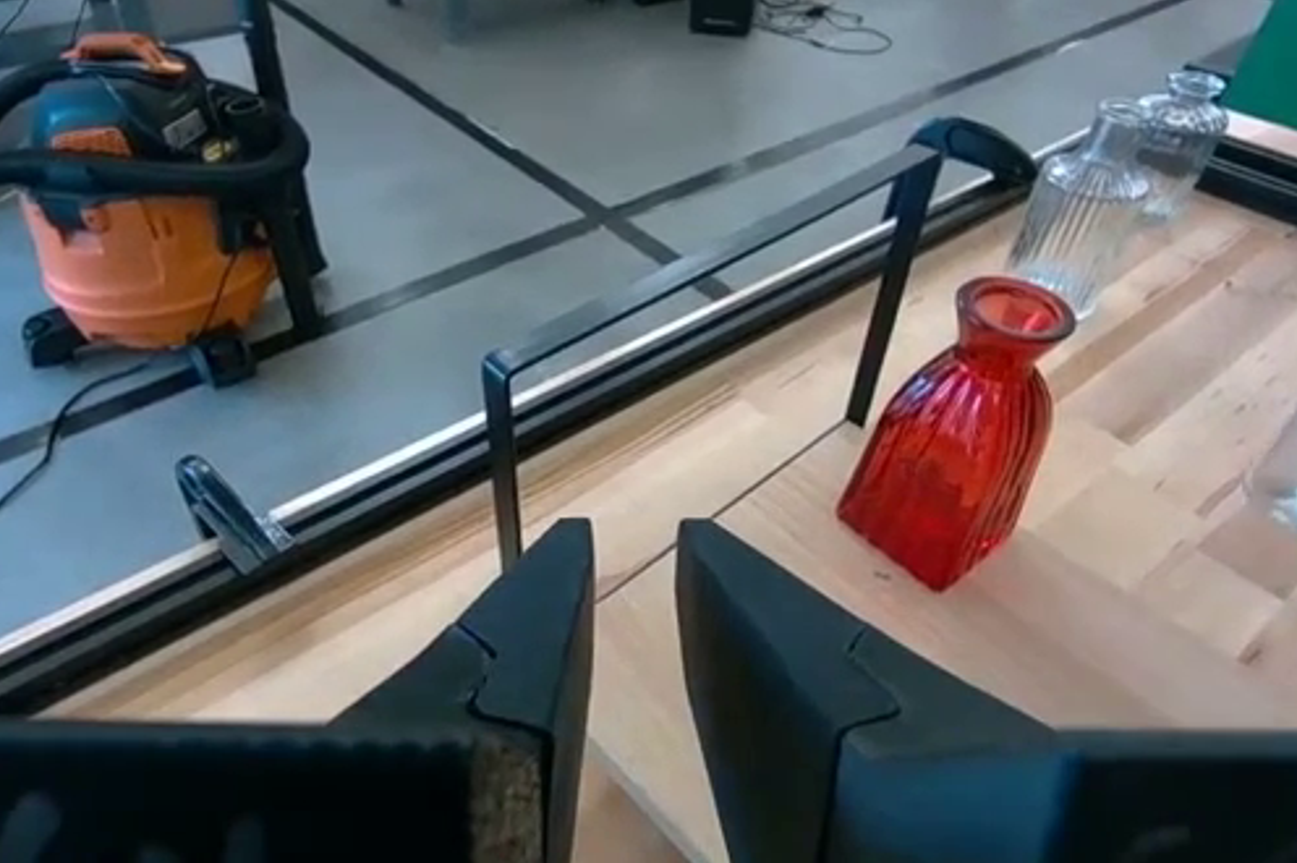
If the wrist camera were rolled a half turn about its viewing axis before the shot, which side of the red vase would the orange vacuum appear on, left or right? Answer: right
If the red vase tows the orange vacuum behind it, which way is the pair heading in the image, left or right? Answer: right
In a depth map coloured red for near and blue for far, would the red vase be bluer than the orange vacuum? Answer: no
